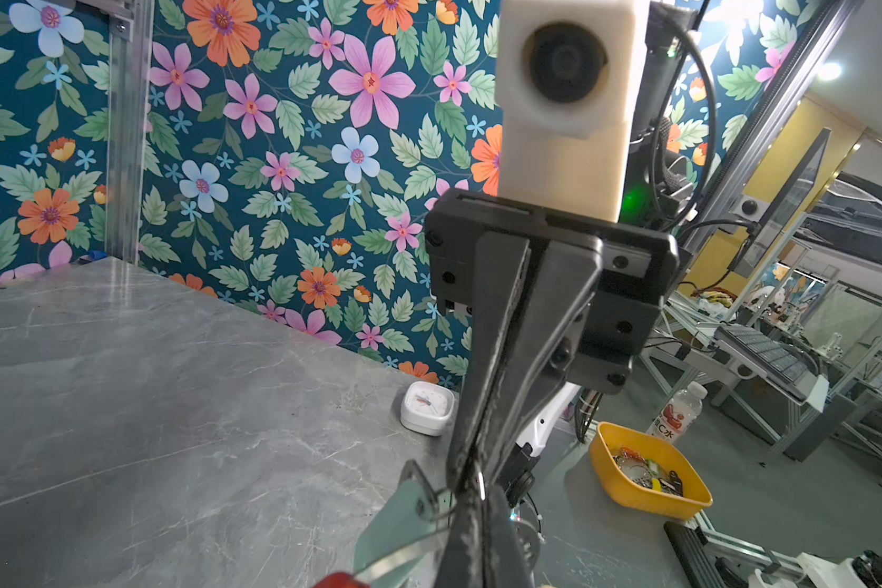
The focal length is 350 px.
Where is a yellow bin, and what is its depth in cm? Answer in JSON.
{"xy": [644, 498], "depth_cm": 66.2}
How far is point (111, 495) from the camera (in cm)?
37.0
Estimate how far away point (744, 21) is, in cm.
57.8
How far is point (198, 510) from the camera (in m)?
0.39
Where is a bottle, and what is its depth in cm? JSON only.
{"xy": [683, 408], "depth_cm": 85.8}
